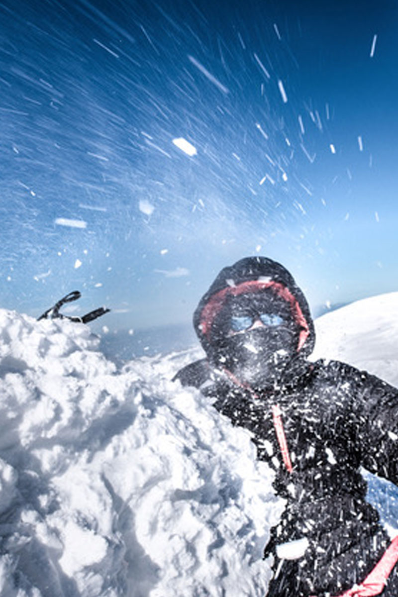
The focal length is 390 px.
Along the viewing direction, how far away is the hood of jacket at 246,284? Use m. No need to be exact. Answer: Around 1.06 m.
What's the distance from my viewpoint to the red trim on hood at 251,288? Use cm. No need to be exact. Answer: Depth: 106 cm.
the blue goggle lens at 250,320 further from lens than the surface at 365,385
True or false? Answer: True
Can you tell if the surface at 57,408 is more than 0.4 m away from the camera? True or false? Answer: True
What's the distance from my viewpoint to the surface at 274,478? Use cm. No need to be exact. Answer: About 88 cm.
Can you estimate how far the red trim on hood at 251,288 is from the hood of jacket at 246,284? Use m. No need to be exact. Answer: Roughly 0.02 m in a straight line.
